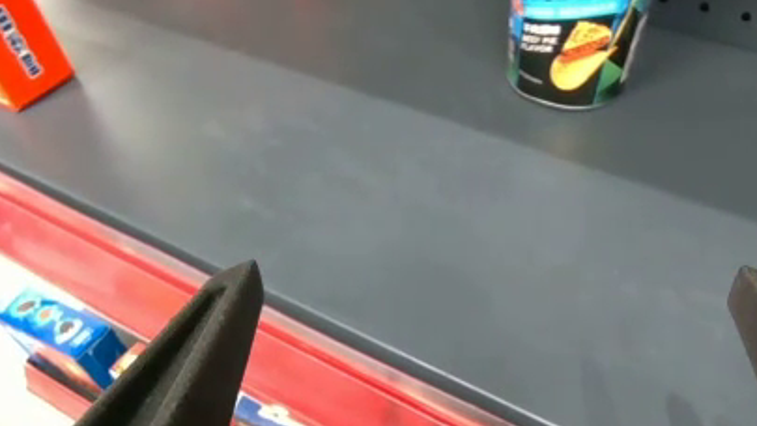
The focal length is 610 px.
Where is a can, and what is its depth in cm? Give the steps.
Pixel: (578, 4)
Edge pixels: (511, 37), (638, 37)
Apparent span = 638 - 511 = 127 px
Actual span: about 6.7 cm
Depth = focal length * actual span / apparent span = 610 * 6.7 / 127 = 32.2 cm
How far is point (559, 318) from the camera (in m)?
0.265
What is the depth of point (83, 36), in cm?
38.7
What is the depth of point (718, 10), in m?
0.382
